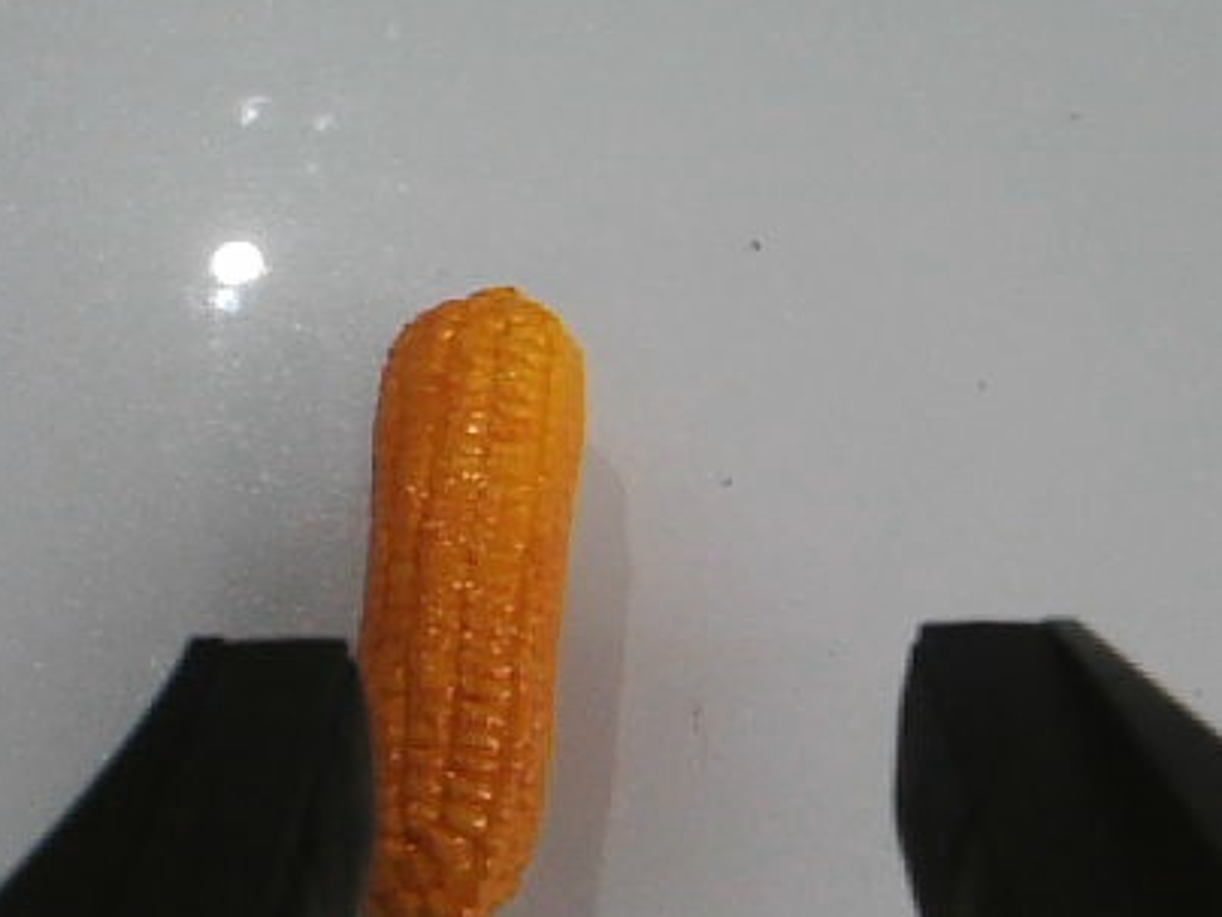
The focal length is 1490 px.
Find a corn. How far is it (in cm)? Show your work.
Pixel: (479, 419)
Endpoints: (363, 627), (559, 643)
Apparent size = sqrt((559 - 363)**2 + (643 - 627)**2) = 197 px
Physical size ~ 3.8 cm
Depth = focal length * physical size / apparent size = 1490 * 3.8 / 197 = 28.7 cm
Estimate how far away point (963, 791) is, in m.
0.097
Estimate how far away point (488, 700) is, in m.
0.279
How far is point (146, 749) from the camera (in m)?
0.096
